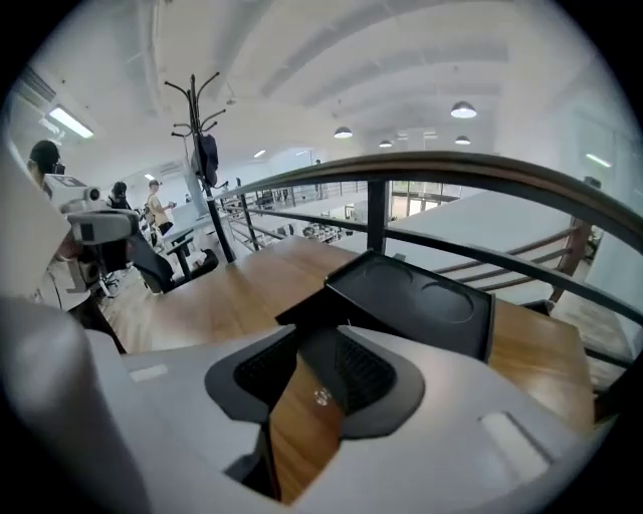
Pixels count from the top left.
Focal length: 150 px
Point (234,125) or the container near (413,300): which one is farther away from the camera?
point (234,125)

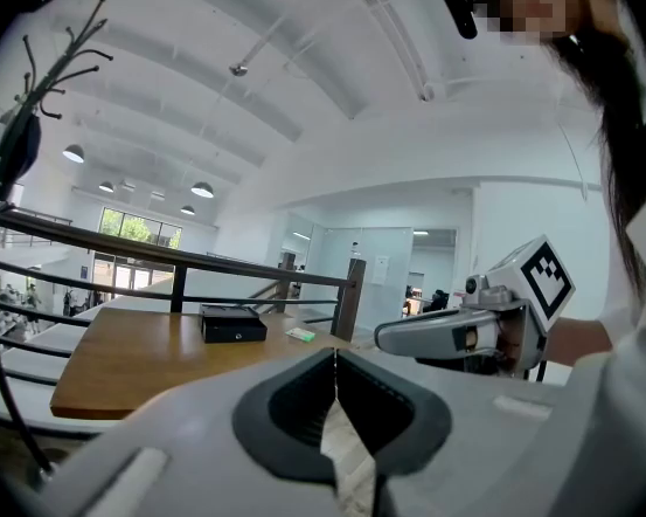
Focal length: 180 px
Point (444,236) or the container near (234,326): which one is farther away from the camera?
point (444,236)

